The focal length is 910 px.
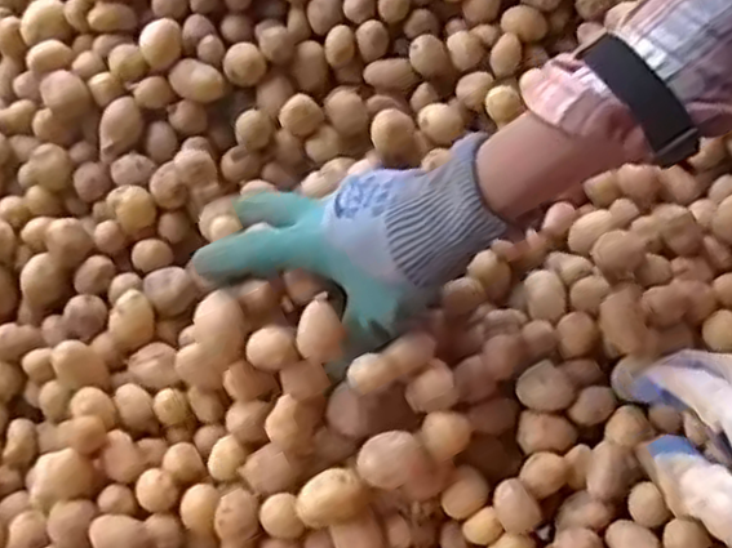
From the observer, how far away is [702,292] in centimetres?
56.7

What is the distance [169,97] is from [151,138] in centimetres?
3.2

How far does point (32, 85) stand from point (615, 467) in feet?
1.561

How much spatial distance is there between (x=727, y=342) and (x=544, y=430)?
12.8cm

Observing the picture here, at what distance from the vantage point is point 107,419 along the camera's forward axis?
1.878 ft

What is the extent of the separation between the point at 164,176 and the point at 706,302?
1.186ft

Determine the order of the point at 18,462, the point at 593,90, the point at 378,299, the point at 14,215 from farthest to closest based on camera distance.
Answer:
1. the point at 14,215
2. the point at 18,462
3. the point at 378,299
4. the point at 593,90

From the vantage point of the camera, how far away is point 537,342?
0.552 metres

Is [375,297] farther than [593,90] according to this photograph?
Yes

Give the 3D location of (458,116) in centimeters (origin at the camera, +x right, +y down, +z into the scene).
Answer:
(6.5, -11.1, 63.9)

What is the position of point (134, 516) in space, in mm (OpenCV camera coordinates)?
(-138, 145, 549)

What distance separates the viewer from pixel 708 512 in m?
0.421

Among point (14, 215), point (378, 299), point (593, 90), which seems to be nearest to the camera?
point (593, 90)

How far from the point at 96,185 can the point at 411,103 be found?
0.749ft

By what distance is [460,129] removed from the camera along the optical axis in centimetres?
63.6

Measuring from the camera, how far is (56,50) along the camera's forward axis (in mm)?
649

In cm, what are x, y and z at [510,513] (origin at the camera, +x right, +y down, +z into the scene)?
(8.3, 13.8, 52.2)

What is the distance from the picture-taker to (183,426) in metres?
0.577

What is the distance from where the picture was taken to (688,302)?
0.549m

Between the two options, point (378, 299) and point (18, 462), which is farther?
point (18, 462)

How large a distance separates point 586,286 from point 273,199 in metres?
0.203

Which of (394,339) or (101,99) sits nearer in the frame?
(394,339)

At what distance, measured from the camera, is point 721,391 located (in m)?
0.439
